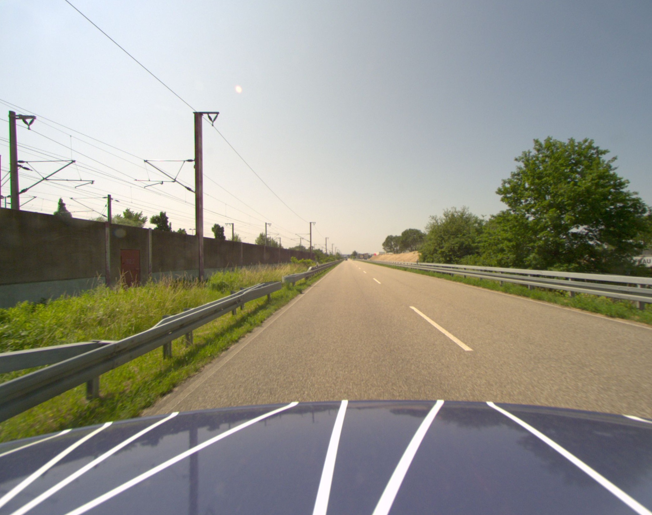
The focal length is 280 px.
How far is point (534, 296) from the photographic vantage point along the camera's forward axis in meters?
8.57

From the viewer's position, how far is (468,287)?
12337mm

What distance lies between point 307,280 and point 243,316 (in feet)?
40.8

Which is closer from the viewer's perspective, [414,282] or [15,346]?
[15,346]

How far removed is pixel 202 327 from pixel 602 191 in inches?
609

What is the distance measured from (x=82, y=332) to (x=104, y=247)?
744 cm

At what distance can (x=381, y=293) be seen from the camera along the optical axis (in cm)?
1192

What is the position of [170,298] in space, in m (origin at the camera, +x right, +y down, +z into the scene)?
(-4.62, 1.24, 8.85)

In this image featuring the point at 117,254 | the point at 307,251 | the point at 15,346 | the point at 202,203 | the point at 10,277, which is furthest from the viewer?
the point at 307,251

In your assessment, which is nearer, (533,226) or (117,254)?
(117,254)

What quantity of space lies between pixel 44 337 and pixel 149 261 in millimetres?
9132

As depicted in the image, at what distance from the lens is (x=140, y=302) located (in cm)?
788

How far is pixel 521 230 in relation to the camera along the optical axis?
1369 centimetres

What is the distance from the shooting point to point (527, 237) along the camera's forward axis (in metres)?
14.6

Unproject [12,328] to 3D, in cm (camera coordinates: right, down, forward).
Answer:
(-626, 143, 614)

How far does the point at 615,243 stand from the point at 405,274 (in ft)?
40.1

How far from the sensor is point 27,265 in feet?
30.8

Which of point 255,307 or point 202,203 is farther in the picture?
point 202,203

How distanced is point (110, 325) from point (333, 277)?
1833 cm

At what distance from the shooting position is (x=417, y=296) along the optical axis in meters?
10.5

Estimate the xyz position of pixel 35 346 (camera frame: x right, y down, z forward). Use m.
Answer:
(-5.51, 1.70, 5.79)

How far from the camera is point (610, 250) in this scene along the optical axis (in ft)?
43.5

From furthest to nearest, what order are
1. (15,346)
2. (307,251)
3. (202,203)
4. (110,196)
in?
(307,251)
(110,196)
(202,203)
(15,346)
